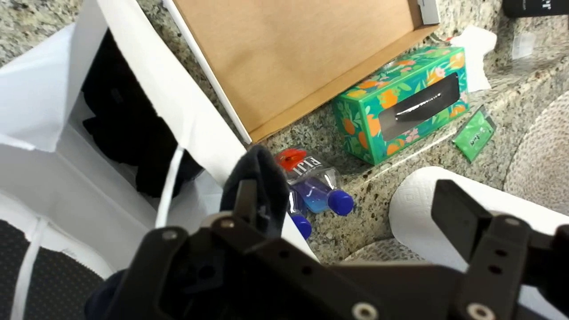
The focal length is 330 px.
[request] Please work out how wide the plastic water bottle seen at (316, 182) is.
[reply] That'd be about 6 cm.
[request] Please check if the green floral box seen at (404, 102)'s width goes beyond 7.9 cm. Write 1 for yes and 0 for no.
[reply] 1
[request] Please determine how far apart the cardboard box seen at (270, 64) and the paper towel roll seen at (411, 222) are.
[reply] Close to 33 cm.
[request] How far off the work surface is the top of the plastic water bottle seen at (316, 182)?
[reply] It reaches 7 cm.
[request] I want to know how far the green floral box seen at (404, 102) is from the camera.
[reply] Around 53 cm.
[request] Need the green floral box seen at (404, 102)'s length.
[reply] 24 cm or so.
